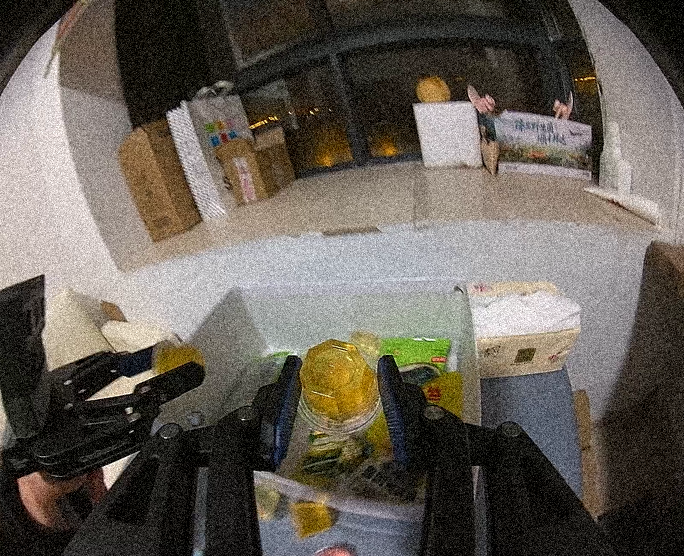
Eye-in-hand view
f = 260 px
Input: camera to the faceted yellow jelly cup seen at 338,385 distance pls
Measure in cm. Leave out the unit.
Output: 10.1
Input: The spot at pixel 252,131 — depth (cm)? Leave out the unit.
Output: 83.7
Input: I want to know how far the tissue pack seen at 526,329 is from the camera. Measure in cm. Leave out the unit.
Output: 20.6
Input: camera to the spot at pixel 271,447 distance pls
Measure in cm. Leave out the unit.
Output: 6.7
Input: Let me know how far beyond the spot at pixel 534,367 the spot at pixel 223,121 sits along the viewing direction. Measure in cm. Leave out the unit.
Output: 45.0
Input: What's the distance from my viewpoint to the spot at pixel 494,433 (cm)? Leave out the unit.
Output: 6.4
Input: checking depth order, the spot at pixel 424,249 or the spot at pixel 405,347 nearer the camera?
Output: spot at pixel 405,347
